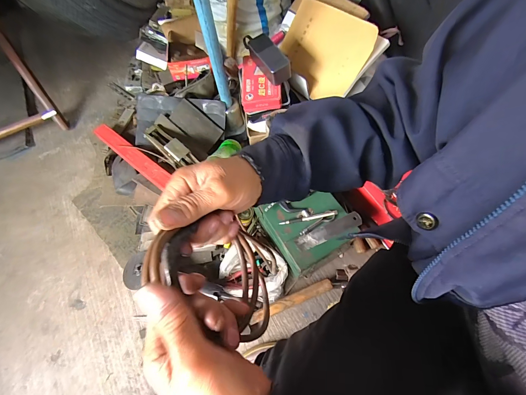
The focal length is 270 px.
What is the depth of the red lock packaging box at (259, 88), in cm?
69.6
